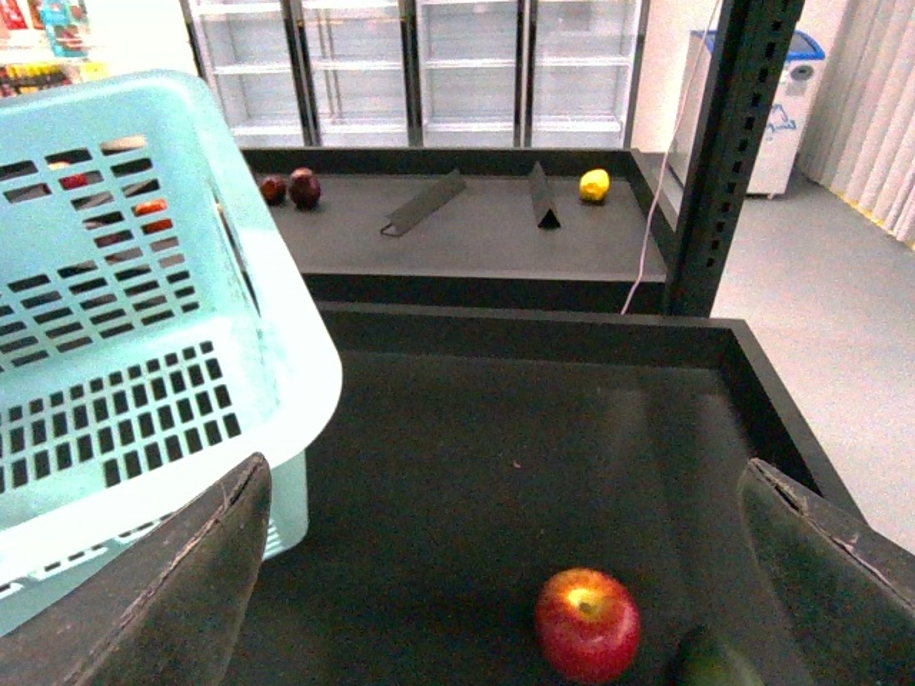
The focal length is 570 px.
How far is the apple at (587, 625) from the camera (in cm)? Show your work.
Real size ≈ 8.1 cm
Edge pixels: (535, 625), (641, 625)
Apparent size = 641 - 535 = 106 px
Distance from the camera = focal length * real size / apparent size = 570 * 8.1 / 106 = 43.6 cm
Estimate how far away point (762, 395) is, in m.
0.65
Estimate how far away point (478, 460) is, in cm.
65.3
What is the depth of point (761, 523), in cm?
9.3
